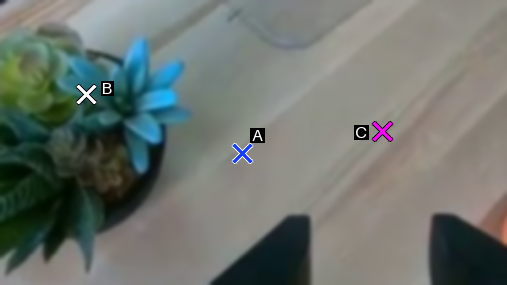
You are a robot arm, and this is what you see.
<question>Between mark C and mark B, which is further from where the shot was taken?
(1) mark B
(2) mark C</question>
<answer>(2)</answer>
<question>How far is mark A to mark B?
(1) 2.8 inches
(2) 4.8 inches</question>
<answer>(2)</answer>
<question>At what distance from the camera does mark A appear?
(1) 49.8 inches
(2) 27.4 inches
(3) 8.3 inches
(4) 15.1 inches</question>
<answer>(4)</answer>
